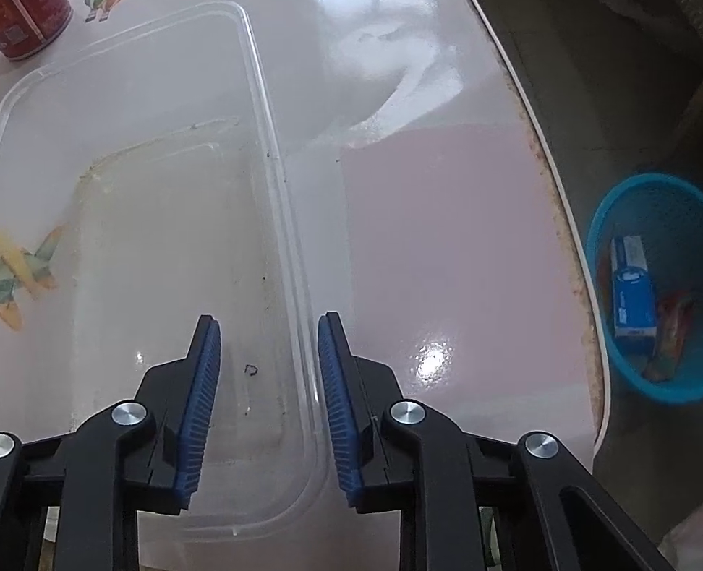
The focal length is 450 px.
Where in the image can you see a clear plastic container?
(261, 94)

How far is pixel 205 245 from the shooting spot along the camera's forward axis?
145 millimetres

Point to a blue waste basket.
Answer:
(668, 285)

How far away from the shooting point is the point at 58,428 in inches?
5.01

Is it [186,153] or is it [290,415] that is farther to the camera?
[186,153]

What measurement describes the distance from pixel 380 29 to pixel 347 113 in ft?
0.171

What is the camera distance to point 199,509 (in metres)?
0.118

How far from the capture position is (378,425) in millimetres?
82

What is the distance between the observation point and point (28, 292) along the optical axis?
143 mm

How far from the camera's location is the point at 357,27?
0.564 feet

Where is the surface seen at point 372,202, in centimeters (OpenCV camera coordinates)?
(0.7, -2.7, 14.2)

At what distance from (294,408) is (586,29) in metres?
0.905

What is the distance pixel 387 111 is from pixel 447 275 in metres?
0.066

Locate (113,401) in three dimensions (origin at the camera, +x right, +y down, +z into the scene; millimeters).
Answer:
(-77, 41, 130)

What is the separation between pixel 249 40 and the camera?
17.3cm

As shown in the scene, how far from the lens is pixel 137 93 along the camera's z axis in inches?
6.75

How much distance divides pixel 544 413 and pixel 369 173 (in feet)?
0.312

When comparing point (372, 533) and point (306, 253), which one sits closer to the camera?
point (372, 533)

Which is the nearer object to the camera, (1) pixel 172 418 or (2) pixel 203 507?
(1) pixel 172 418
